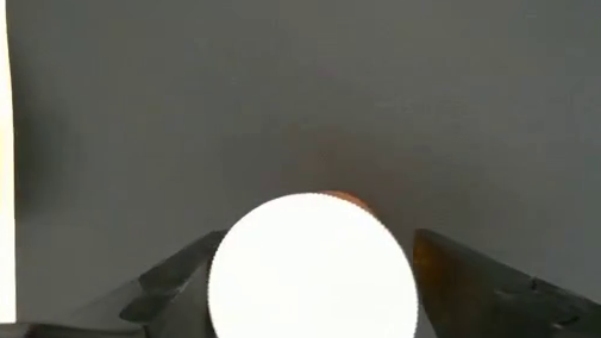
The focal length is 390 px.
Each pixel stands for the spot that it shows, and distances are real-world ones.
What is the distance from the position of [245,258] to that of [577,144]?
0.121 m

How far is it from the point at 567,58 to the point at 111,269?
195mm

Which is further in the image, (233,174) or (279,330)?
(233,174)

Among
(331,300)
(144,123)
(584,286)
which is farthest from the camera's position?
(144,123)

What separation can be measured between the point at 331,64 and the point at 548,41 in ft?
0.244

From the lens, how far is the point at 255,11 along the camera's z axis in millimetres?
153

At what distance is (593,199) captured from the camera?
0.135 m

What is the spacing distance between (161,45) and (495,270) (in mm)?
146

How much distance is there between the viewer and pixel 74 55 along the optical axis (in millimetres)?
166

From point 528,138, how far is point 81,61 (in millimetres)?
183

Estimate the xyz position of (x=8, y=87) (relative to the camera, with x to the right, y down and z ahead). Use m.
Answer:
(-0.136, -0.038, 0.172)

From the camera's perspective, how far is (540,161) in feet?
0.450

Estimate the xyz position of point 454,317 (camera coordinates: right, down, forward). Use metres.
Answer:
(0.033, 0.032, 0.085)

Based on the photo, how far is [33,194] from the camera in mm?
170

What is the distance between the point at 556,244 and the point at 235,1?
14.9cm

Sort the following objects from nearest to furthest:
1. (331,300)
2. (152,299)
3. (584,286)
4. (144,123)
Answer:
(152,299) → (331,300) → (584,286) → (144,123)

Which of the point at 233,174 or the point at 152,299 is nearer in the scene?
the point at 152,299

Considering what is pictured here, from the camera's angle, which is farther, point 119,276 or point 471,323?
point 119,276

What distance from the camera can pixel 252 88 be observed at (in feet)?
0.502

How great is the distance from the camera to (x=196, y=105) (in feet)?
0.515

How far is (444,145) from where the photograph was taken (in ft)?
0.466

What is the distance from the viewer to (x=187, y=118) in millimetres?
158

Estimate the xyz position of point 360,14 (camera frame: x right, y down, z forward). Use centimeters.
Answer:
(2.2, -5.8, 14.6)
